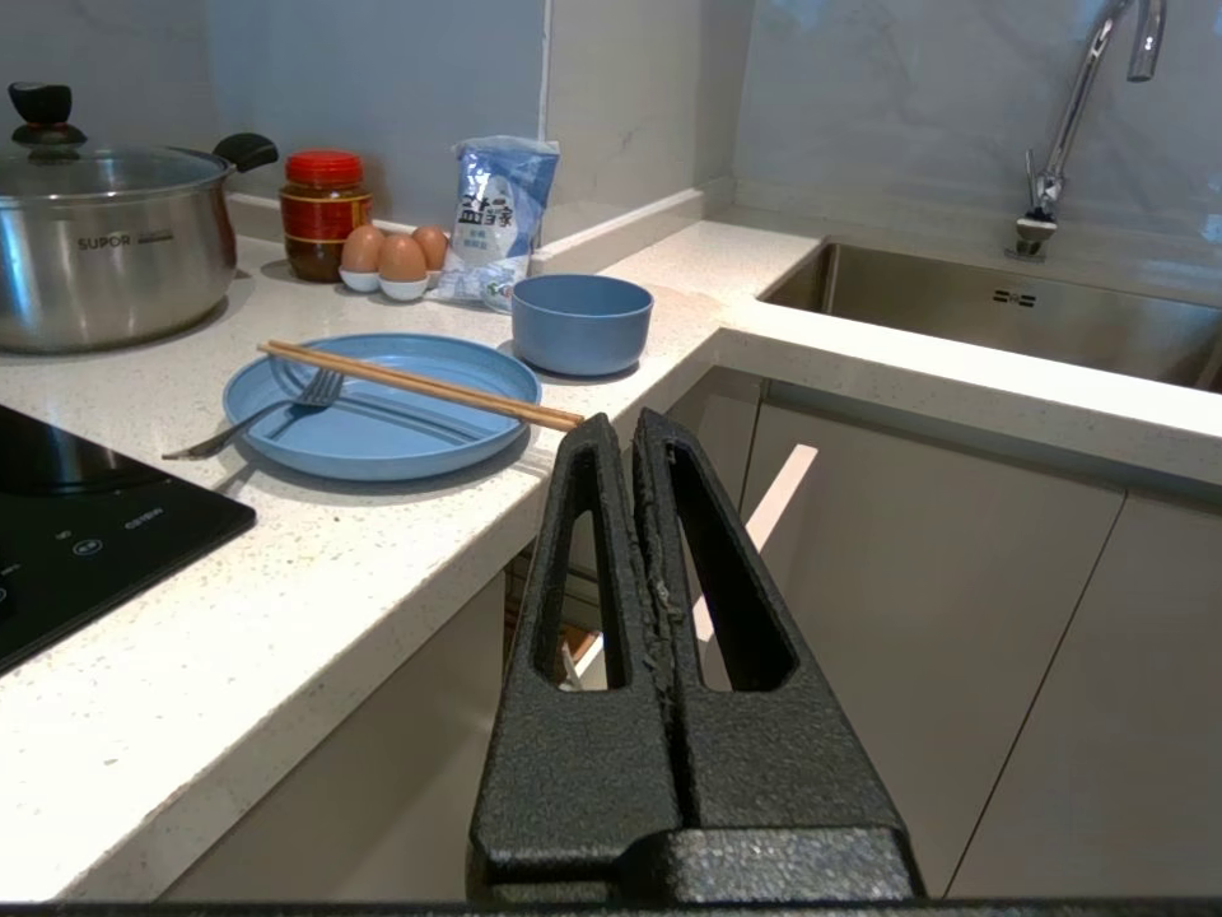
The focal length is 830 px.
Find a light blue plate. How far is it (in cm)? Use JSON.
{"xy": [378, 419], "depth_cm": 55.3}
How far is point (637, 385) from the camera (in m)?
0.65
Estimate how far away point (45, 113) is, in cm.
60.3
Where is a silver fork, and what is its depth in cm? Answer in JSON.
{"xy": [257, 419], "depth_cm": 49.9}
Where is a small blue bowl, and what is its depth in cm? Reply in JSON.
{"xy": [583, 322], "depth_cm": 61.5}
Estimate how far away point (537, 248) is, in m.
0.81
